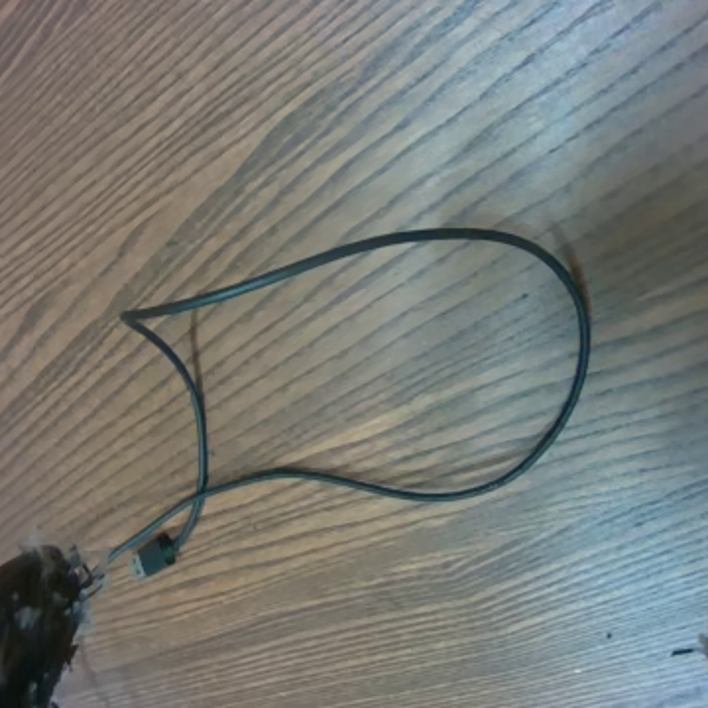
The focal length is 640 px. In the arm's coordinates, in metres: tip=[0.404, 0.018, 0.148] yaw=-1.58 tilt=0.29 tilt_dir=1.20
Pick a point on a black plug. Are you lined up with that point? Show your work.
Black plug: pixel (156, 557)
Going straight down, the gripper lands at: (519, 314)
Error right in the picture ≈ -0.177 m
Error up in the picture ≈ -0.142 m
Picture right, in the arm's axes = (cos(yaw), sin(yaw)) = (cos(-1.58), sin(-1.58)) = (-0.009, -1.000)
Picture up, in the arm's axes = (-sin(yaw), cos(yaw)) = (1.000, -0.009)
Move = error right × picture right + error up × picture up = -0.177 × (-0.009, -1.000) + (-0.142) × (1.000, -0.009) = (-0.140, 0.178) m
Goal = tip + move = (0.404, 0.018) + (-0.140, 0.178) = (0.264, 0.196) m
Distance to move = √((-0.140)² + 0.178²) = 0.226 m
Lined up (within 0.02 m)? 0.226 ≥ 0.02, so no
